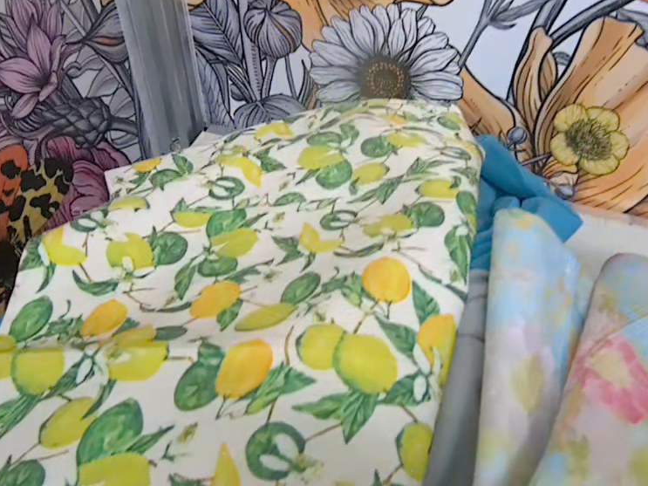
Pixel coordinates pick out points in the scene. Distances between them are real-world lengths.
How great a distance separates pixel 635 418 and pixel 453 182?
13.1 cm

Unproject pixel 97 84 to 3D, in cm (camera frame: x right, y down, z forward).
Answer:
(-17.3, -11.6, 46.4)

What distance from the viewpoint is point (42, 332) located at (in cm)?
28.3

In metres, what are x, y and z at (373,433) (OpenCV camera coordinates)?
(0.018, 0.059, 0.204)

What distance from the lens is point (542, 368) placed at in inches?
9.37

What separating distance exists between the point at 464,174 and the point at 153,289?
16.6cm

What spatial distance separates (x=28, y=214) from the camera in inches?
17.02

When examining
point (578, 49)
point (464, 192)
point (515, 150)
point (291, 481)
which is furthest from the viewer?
point (515, 150)

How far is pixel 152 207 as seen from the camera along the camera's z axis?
31.8cm

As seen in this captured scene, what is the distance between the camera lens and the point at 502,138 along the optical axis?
18.44 inches

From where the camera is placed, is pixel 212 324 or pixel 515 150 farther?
pixel 515 150

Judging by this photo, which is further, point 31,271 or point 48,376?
point 31,271

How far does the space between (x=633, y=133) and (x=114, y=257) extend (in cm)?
37.1

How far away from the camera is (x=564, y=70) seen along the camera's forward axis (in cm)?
41.4

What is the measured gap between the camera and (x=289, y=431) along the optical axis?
203mm

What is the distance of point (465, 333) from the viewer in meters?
0.253

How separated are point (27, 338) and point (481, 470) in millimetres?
205

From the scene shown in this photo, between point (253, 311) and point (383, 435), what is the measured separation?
0.077 meters

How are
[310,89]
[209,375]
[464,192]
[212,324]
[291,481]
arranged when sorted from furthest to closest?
[310,89], [464,192], [212,324], [209,375], [291,481]

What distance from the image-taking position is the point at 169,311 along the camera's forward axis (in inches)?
10.68

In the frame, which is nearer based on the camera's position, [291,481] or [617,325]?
[291,481]

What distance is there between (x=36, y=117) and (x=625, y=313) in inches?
15.17

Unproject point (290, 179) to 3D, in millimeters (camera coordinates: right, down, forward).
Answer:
(-17, -34, 326)
